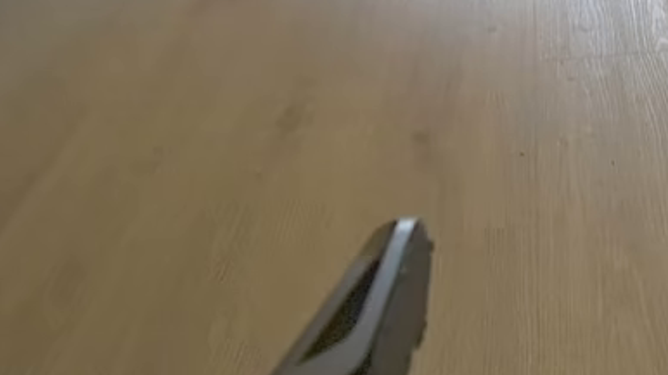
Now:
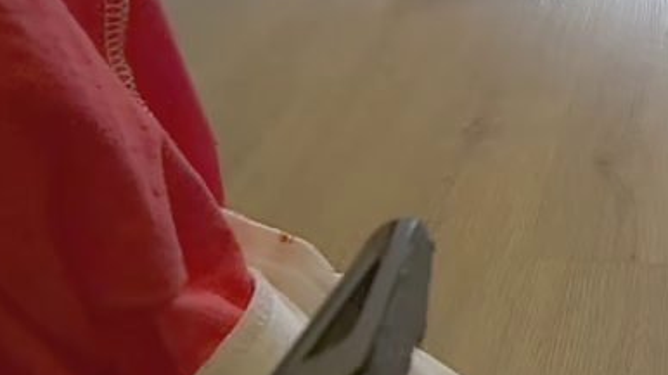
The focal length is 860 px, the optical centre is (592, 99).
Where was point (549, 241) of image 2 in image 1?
[371, 223]
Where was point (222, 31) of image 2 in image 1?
[4, 51]
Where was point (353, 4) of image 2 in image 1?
[150, 6]
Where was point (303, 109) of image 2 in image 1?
[101, 122]
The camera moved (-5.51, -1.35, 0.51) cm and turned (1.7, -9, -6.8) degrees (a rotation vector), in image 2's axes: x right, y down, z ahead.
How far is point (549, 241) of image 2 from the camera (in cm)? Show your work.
Same point in image 1: (371, 223)
Lens distortion: small
Corrected for the turn = (371, 223) rotated by (-1.7, 9, 6.8) degrees = (495, 227)
Parallax in x = 495 - 549 = -54 px
Pixels from centre = 495 - 592 = -97 px
Depth = (focal length · move right - pixels from centre · move ahead) / parallax = (860 · (-5.51) - (-97) · 0.51) / (-54) = (-4738.6 - (-49.47)) / (-54) = -4689.13 / (-54) = 86.8 cm
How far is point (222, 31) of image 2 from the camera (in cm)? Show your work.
Same point in image 1: (4, 51)
Lens distortion: too large to triangulate
Estimated depth ≈ 128.6 cm
